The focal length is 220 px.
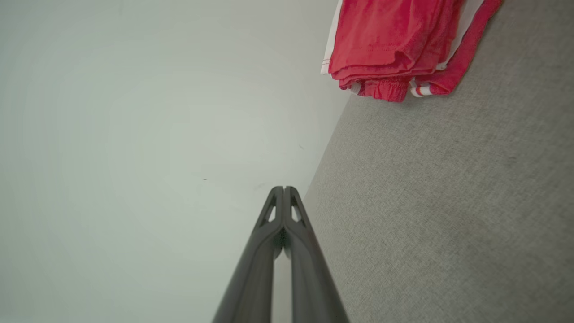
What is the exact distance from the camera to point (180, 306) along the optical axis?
0.921 metres

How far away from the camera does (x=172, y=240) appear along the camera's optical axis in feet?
2.523

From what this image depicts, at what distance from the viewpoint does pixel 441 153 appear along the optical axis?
0.170 metres

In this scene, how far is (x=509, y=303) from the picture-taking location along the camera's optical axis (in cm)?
10.9

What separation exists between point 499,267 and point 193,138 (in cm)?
64.9

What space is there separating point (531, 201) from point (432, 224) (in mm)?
61

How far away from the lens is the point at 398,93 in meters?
0.194

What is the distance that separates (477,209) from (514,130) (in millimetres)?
52

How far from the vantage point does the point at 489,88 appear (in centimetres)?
14.8

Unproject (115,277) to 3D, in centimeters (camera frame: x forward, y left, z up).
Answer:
(83.5, 66.1, -38.0)

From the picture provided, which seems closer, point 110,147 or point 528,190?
point 528,190

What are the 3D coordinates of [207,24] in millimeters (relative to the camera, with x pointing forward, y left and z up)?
(503, 182, 357)

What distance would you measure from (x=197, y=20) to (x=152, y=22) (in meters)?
0.105

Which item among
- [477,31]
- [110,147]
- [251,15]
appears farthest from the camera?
[110,147]

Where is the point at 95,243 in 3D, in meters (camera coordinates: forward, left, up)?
(0.723, 0.640, -0.218)

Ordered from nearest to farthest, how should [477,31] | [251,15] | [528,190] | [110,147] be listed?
[528,190] < [477,31] < [251,15] < [110,147]

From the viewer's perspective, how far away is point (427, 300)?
0.495ft

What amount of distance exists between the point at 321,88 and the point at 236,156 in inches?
11.76

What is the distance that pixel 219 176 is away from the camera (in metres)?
0.671

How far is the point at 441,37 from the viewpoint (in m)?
0.156

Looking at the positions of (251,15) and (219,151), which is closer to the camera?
(251,15)

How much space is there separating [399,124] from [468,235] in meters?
0.128
